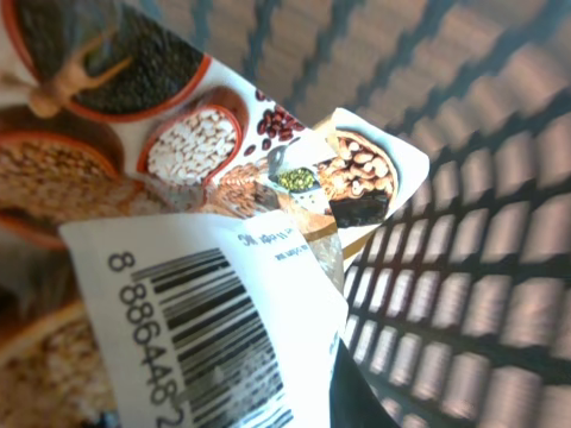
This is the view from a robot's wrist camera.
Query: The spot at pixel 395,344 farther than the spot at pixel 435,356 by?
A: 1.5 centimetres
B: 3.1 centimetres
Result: B
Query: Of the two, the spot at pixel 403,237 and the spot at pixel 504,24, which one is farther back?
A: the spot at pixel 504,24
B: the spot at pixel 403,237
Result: B
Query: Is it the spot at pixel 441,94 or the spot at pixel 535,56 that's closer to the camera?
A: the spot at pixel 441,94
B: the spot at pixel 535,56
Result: B
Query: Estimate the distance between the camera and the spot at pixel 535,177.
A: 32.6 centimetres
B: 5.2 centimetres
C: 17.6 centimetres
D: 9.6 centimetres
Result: C
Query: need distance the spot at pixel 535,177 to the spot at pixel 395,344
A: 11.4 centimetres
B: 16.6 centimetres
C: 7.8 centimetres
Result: A
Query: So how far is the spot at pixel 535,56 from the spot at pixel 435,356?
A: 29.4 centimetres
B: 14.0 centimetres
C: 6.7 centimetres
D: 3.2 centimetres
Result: B
